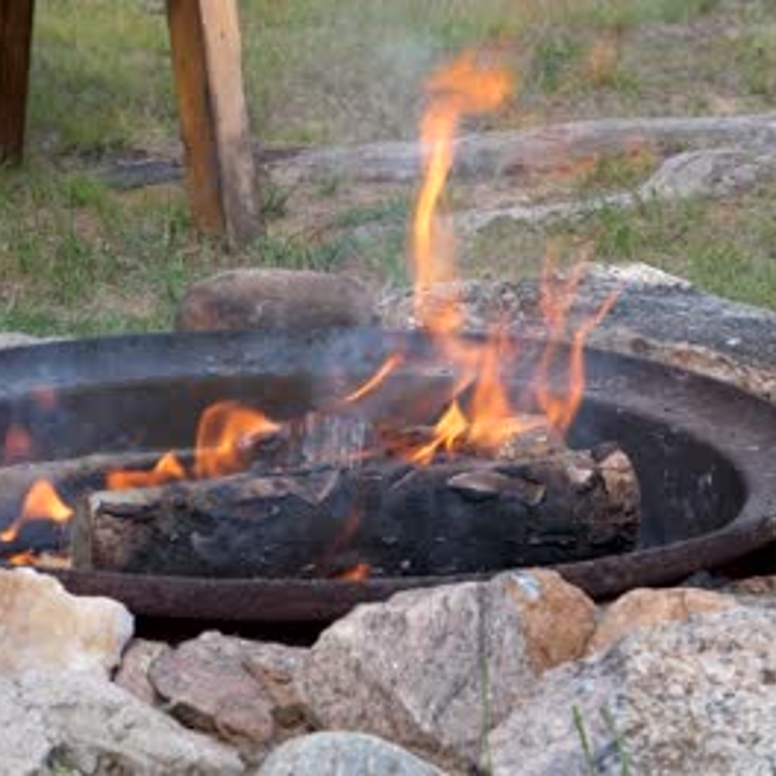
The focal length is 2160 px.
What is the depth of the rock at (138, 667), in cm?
279.2
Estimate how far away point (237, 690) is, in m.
2.719
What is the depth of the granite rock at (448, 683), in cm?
264.3
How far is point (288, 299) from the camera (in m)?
4.324
